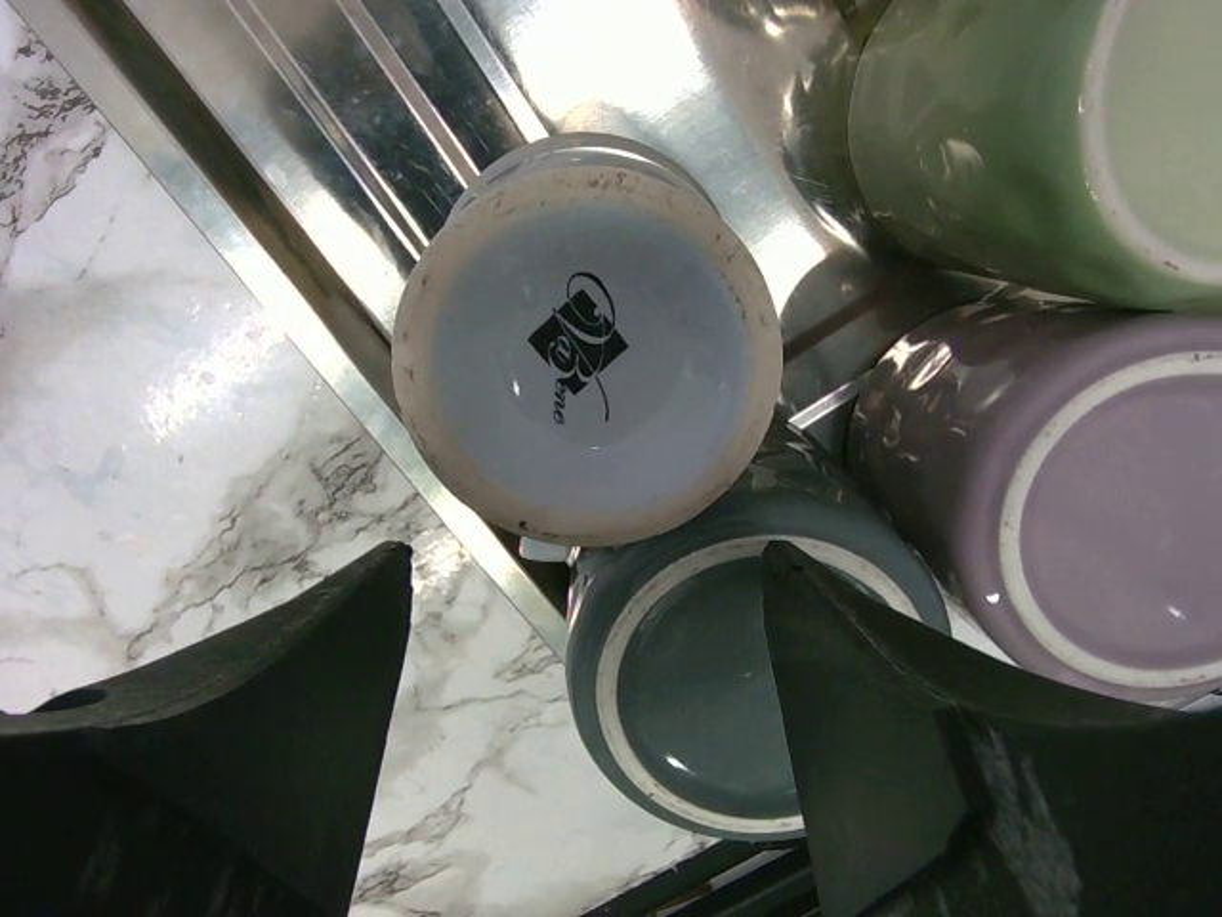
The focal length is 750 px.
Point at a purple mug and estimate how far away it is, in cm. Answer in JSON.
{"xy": [1070, 497], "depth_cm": 14.8}
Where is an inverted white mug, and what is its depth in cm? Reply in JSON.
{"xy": [583, 341], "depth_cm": 12.7}
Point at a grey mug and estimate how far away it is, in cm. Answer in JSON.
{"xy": [736, 688], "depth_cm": 16.0}
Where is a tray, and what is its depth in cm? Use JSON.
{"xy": [333, 132], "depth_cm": 19.8}
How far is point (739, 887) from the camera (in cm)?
30.9
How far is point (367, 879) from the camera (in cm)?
29.5
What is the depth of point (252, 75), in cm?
19.2
